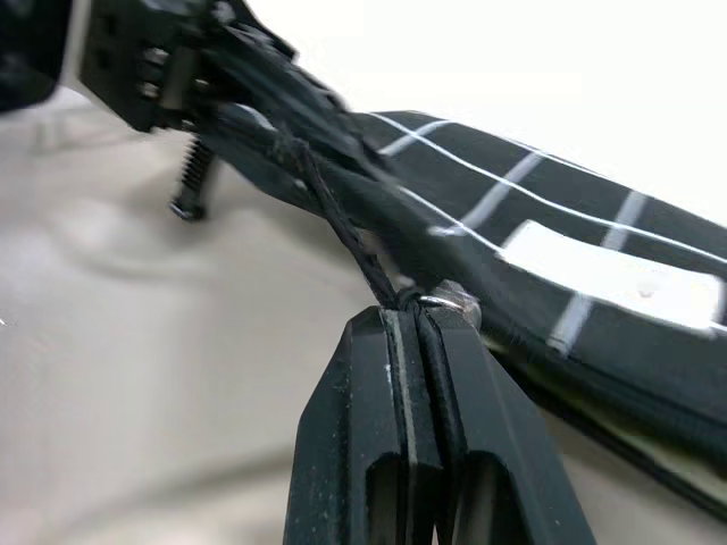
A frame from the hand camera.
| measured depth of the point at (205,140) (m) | 0.147 |
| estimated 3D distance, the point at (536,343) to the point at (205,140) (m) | 0.118 |
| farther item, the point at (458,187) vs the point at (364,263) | point at (458,187) |
